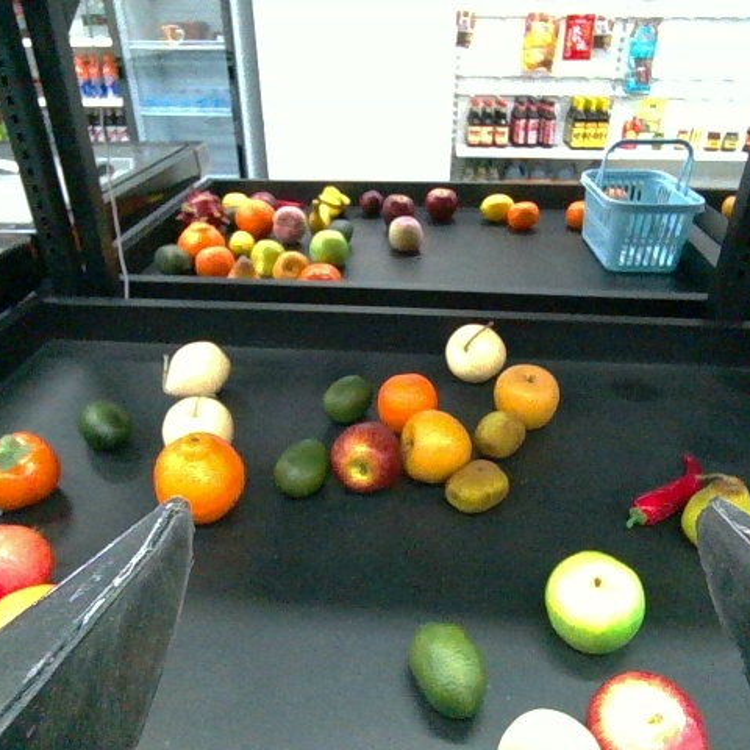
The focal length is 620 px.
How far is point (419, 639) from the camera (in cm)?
52.2
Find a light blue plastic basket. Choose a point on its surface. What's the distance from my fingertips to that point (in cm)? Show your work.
Where the fingertips would meet: at (437, 522), depth ≈ 10.0 cm
Light blue plastic basket: at (641, 219), depth ≈ 132.5 cm
Forward = object depth - fingertip depth = 132.5 - 10.0 = 122.5 cm
Right of the fingertips ≈ 53.3 cm
Down from the fingertips ≈ -37.3 cm
Distance = sqrt(forward^2 + right^2 + down^2) = sqrt(122.5^2 + 53.3^2 + (-37.3)^2) = 138.7 cm
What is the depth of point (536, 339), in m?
1.012
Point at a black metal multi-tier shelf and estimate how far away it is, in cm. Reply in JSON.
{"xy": [602, 463], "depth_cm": 78.5}
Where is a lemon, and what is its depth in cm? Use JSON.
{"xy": [494, 205], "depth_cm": 170.1}
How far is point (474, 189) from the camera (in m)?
1.837
